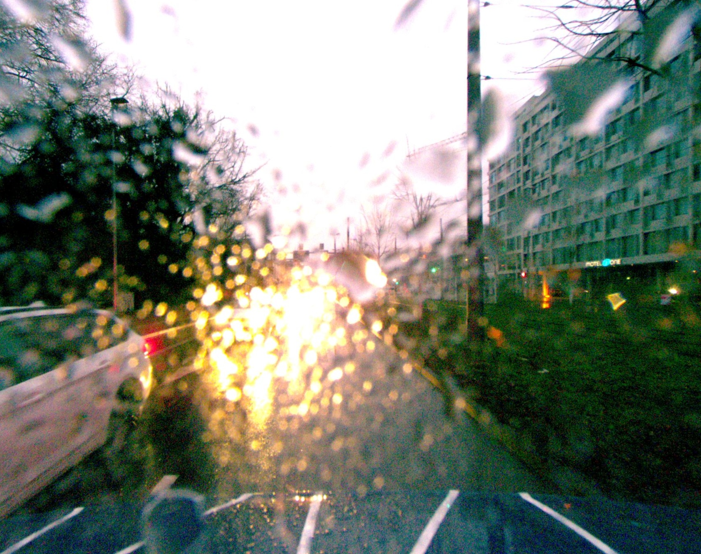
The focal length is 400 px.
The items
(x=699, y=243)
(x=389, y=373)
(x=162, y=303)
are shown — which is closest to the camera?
(x=389, y=373)

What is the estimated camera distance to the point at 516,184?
263ft

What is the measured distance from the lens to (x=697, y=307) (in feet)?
109

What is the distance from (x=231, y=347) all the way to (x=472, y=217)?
8.38 meters

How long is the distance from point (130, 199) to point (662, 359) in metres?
19.5

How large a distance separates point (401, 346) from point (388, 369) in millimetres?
2223

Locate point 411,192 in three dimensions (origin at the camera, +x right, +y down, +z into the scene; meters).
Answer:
(1.99, -2.83, 13.77)

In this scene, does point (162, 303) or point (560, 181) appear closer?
point (162, 303)

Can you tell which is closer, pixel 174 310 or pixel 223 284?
pixel 174 310

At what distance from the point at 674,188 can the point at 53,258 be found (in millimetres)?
52422

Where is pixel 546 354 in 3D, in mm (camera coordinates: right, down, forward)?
(4438, 1783, 9508)

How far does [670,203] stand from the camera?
4356 centimetres

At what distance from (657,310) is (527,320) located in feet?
83.6

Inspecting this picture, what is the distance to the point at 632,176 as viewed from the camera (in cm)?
4849

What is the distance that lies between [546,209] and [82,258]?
218 ft

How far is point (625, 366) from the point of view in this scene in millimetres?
8206

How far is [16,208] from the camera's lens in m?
10.8

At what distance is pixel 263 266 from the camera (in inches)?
2538

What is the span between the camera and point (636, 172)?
48.8 meters

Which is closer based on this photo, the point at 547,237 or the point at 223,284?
the point at 223,284

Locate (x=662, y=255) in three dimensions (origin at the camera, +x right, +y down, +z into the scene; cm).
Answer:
(3181, -213, 4408)

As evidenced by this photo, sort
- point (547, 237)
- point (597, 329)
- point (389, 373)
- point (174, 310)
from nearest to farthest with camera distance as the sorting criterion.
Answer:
point (389, 373), point (597, 329), point (174, 310), point (547, 237)

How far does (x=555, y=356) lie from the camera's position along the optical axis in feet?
30.1
